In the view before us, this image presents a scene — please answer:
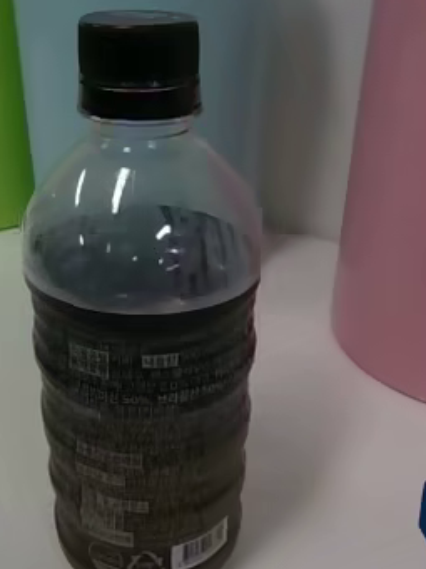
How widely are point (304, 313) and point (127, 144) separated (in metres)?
0.26

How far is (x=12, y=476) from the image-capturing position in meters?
0.27

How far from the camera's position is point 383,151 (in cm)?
30.9

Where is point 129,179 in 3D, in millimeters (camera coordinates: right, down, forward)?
(-21, -26, 166)

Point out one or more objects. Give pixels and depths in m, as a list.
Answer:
- PET bottle (141, 332): 0.167 m

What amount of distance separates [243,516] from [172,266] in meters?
0.14

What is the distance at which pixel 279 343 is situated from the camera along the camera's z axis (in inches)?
14.73

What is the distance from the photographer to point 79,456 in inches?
7.58

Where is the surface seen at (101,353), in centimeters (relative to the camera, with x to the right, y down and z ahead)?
(-2.9, 1.8, 16.9)

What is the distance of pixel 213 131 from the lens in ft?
1.26

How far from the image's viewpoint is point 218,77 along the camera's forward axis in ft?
1.21

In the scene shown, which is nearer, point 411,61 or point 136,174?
point 136,174

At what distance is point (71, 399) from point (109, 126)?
0.245 feet

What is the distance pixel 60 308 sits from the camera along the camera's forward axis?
0.17 meters

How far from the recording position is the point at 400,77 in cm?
29.1

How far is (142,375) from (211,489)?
5.5cm

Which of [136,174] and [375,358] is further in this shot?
[375,358]
